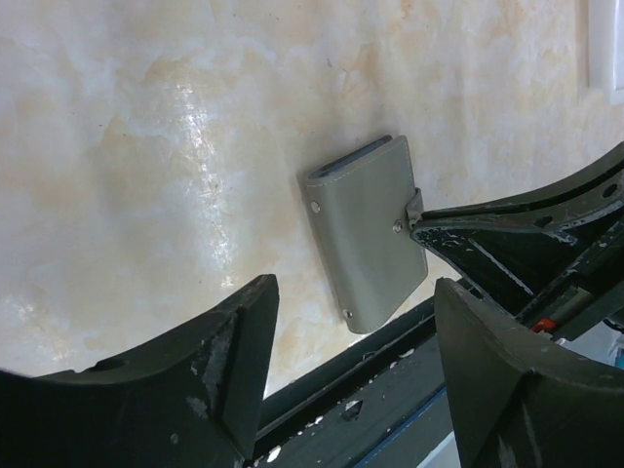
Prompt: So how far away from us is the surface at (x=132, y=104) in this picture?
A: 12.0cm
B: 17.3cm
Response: B

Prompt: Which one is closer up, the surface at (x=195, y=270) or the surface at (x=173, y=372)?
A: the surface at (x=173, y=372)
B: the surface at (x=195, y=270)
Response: A

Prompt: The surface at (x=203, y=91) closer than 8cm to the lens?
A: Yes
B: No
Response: B

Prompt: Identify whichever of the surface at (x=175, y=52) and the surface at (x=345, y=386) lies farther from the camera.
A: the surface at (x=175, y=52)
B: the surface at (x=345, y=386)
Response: B

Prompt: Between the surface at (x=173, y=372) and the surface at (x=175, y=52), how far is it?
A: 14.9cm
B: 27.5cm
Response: A

